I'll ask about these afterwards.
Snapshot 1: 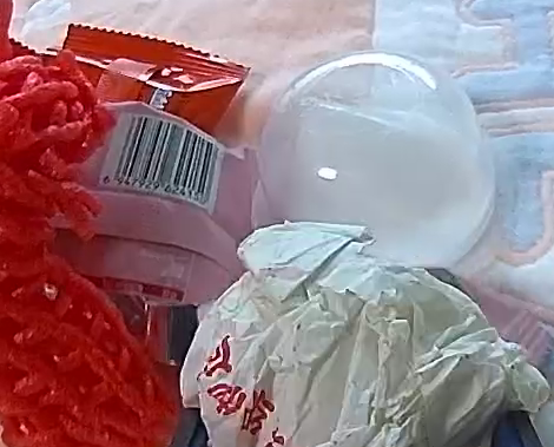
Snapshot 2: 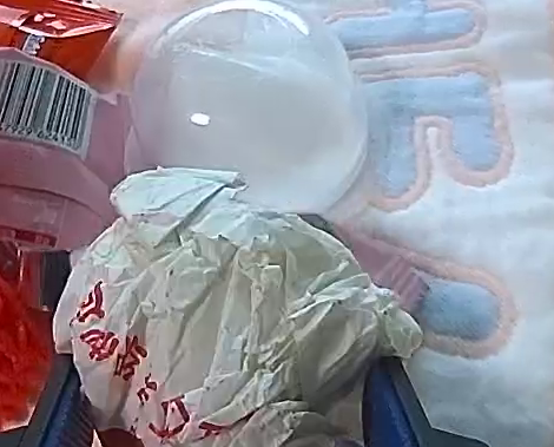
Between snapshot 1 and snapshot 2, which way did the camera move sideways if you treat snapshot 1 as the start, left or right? right
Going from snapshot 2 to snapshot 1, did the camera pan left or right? left
